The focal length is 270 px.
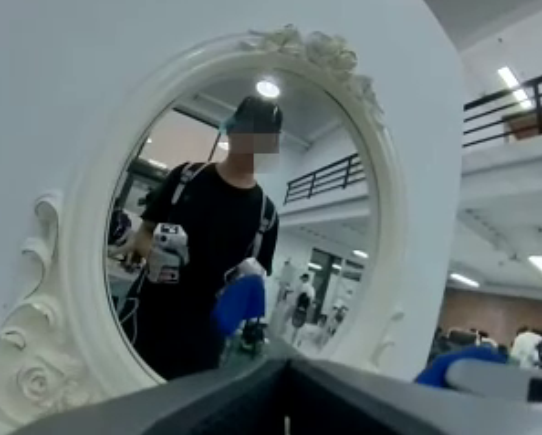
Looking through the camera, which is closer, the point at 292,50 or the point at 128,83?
the point at 128,83

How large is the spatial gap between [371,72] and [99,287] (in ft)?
2.02

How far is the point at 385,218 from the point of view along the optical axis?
489 mm

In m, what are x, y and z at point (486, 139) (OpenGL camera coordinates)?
(2.235, 0.825, -2.379)

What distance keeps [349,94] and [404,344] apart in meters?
0.51

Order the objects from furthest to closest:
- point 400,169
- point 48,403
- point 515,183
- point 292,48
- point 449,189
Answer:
point 515,183 → point 449,189 → point 400,169 → point 292,48 → point 48,403

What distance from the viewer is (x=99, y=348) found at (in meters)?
0.29

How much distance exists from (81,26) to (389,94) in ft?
1.92

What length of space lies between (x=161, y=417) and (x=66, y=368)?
13.26 inches

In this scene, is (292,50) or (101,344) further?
(292,50)

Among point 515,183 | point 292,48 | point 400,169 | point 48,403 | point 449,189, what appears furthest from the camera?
point 515,183

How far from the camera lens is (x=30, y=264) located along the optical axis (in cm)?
27.1

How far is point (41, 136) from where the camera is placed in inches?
11.50

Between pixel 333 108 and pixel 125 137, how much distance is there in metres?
0.37

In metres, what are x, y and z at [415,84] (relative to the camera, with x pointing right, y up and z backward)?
(0.353, 0.329, -0.597)

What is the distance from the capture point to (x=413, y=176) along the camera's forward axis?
551 millimetres

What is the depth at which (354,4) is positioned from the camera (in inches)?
21.08

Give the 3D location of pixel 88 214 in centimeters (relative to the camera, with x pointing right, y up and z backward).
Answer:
(-21.7, 0.4, -29.4)

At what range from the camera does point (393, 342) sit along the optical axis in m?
0.47

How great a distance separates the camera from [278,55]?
41.0cm

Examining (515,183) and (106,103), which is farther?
(515,183)

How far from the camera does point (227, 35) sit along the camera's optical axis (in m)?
0.38

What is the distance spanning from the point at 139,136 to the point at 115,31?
0.17 metres
